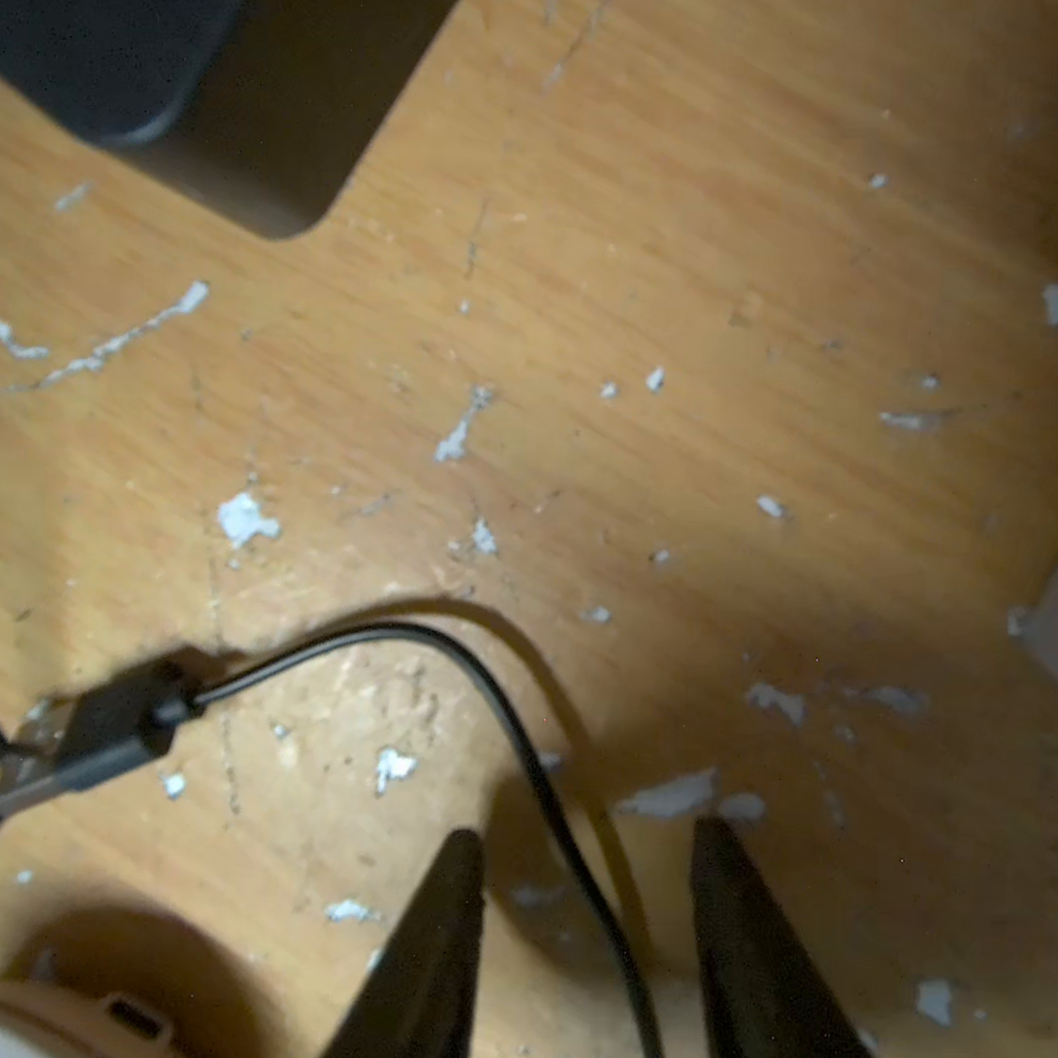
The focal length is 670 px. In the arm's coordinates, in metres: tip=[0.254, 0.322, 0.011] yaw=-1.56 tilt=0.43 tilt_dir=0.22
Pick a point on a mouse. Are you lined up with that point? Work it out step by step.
Mouse: pixel (12, 1039)
Where the gripper would land: (606, 851)
Gap right in the picture ≈ -0.080 m
Gap up in the picture ≈ -0.021 m
Picture right, in the arm's axes = (cos(yaw), sin(yaw)) = (cos(-1.56), sin(-1.56)) = (0.011, -1.000)
Picture up, in the arm's axes = (-sin(yaw), cos(yaw)) = (1.000, 0.011)
Move = gap right × picture right + gap up × picture up = -0.080 × (0.011, -1.000) + (-0.021) × (1.000, 0.011) = (-0.022, 0.080) m
Target = tip + move = (0.254, 0.322) + (-0.022, 0.080) = (0.232, 0.402) m
Distance to move = √((-0.022)² + 0.080²) = 0.083 m
Lined up (within 0.02 m)? 0.083 ≥ 0.02, so no
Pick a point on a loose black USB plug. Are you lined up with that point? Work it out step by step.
Loose black USB plug: pixel (94, 726)
Where the gripper would land: (606, 851)
Gap right in the picture ≈ -0.076 m
Gap up in the picture ≈ 0.016 m
Picture right, in the arm's axes = (cos(yaw), sin(yaw)) = (cos(-1.56), sin(-1.56)) = (0.011, -1.000)
Picture up, in the arm's axes = (-sin(yaw), cos(yaw)) = (1.000, 0.011)
Move = gap right × picture right + gap up × picture up = -0.076 × (0.011, -1.000) + 0.016 × (1.000, 0.011) = (0.015, 0.076) m
Target = tip + move = (0.254, 0.322) + (0.015, 0.076) = (0.269, 0.398) m
Distance to move = √(0.015² + 0.076²) = 0.077 m
Lined up (within 0.02 m)? 0.077 ≥ 0.02, so no
